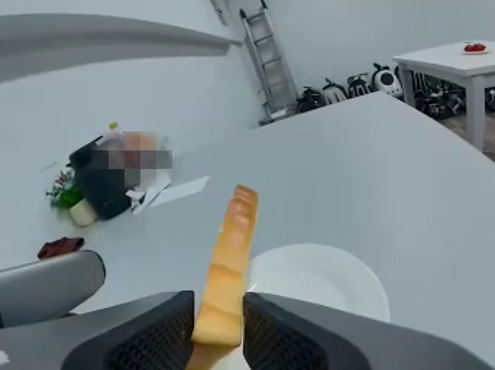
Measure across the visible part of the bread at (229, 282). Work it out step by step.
Real span ≈ 2.1 cm
Opposite edges: (207, 277), (245, 287)
Span in the image = √((245 - 207)² + (287 - 277)²) = 39 px
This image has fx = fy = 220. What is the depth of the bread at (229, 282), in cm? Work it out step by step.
Depth = focal length · real span / span in the image = 220 · 2.1 / 39 = 11.8 cm
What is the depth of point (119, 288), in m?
0.287
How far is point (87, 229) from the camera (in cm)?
59.3
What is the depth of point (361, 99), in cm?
55.1
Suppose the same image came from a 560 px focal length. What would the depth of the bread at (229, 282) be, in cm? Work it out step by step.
Depth = focal length · real span / span in the image = 560 · 2.1 / 39 = 30.2 cm
